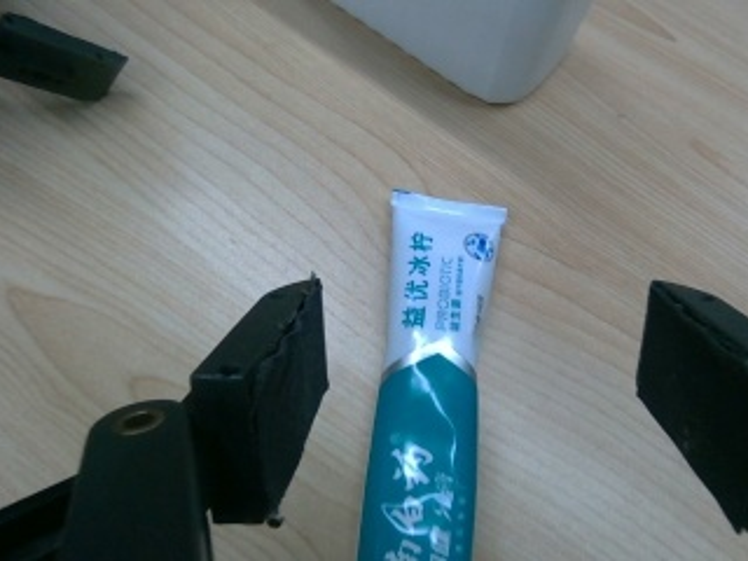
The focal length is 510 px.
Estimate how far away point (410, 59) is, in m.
0.235
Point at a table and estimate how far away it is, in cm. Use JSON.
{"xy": [120, 269], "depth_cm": 18.4}
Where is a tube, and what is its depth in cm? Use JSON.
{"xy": [431, 396], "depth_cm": 16.3}
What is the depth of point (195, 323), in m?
0.181
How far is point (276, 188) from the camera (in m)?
0.203
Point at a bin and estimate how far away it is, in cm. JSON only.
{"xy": [482, 40], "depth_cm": 19.7}
